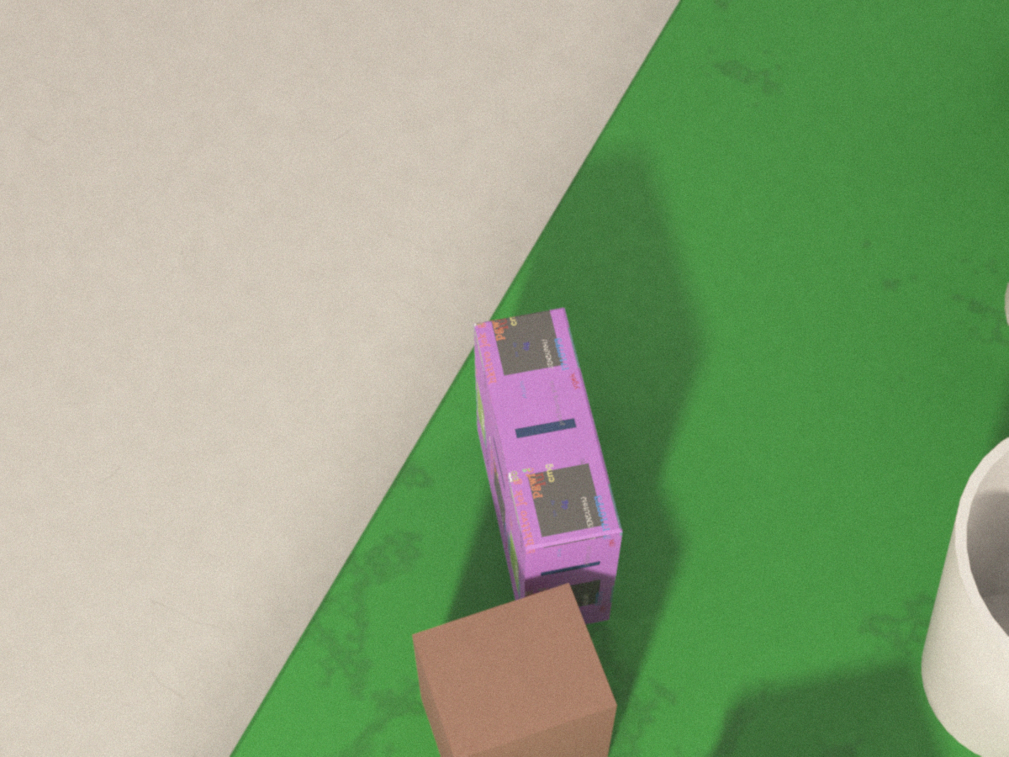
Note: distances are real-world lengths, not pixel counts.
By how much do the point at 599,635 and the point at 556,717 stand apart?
0.08 metres

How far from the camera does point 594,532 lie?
0.49 m

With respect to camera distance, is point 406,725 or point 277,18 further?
point 277,18

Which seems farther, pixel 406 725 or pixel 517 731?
pixel 406 725

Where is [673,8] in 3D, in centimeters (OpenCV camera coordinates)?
(15.9, -34.9, 161.8)

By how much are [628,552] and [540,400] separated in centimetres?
8.2

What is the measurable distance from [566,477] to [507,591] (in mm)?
77

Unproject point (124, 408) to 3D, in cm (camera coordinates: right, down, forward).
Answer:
(-31.4, 2.5, 141.7)

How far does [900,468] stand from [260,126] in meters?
1.06

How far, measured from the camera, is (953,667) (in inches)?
19.68

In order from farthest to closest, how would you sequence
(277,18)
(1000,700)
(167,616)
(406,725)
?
(277,18) > (167,616) > (406,725) > (1000,700)

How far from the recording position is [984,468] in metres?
0.47

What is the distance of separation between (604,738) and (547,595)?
0.05 metres

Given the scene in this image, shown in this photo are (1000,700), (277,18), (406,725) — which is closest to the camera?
(1000,700)

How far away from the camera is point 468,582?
1.862ft

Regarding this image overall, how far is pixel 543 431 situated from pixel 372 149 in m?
1.06

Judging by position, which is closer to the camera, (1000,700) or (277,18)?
(1000,700)

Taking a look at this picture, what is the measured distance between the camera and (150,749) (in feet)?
4.20

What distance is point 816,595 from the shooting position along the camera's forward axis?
1.854 feet

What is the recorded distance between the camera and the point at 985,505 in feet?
1.63

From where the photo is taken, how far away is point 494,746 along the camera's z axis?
48.1cm

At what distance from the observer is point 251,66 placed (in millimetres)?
1586

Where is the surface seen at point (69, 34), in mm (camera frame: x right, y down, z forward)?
(-407, -322, 1604)
